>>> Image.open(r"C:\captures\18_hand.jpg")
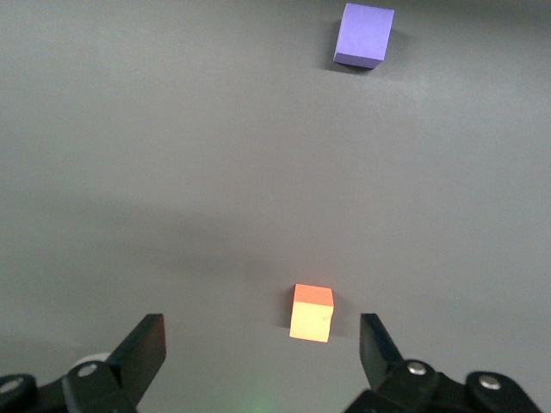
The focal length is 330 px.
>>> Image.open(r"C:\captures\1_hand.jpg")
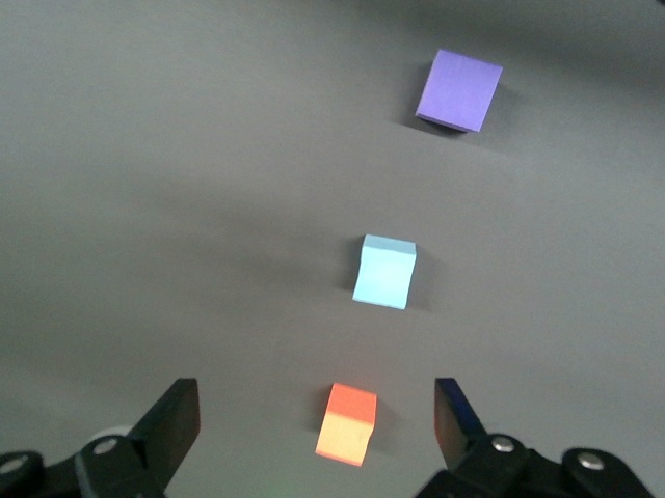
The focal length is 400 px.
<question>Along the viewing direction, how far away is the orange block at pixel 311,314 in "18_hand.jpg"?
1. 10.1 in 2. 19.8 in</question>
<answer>2. 19.8 in</answer>
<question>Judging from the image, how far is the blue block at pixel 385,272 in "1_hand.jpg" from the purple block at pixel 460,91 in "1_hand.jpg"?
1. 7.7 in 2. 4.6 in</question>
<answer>1. 7.7 in</answer>
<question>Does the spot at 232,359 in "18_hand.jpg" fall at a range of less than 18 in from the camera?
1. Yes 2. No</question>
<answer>2. No</answer>
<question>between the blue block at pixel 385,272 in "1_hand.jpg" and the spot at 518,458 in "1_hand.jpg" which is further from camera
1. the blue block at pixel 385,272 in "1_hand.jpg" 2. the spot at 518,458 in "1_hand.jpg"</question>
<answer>1. the blue block at pixel 385,272 in "1_hand.jpg"</answer>
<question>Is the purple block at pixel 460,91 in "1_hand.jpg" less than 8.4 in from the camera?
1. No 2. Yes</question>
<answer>1. No</answer>
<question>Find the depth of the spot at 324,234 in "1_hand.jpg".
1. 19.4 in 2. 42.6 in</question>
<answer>1. 19.4 in</answer>
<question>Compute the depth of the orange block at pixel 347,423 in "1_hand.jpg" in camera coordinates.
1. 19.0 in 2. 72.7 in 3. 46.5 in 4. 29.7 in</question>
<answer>1. 19.0 in</answer>
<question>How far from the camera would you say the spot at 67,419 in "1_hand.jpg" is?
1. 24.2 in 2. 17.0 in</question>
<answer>1. 24.2 in</answer>
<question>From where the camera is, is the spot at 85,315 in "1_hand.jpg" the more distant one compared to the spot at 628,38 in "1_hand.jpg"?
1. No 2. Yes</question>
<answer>2. Yes</answer>
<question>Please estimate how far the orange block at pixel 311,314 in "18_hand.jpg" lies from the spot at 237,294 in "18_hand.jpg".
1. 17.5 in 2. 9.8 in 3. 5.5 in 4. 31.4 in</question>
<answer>3. 5.5 in</answer>
